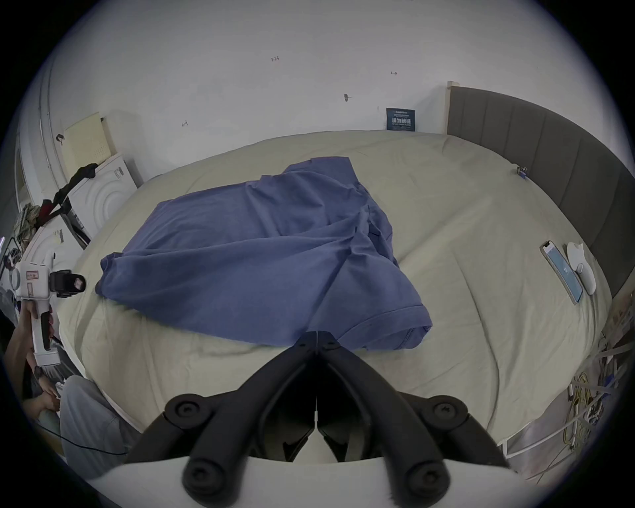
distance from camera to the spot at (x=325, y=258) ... 20.6 cm
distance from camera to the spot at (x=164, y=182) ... 71.7 cm
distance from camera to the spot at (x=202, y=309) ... 19.2 cm
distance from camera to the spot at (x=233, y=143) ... 92.5 cm
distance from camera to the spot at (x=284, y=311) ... 17.9 cm
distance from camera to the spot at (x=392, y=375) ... 13.5 cm
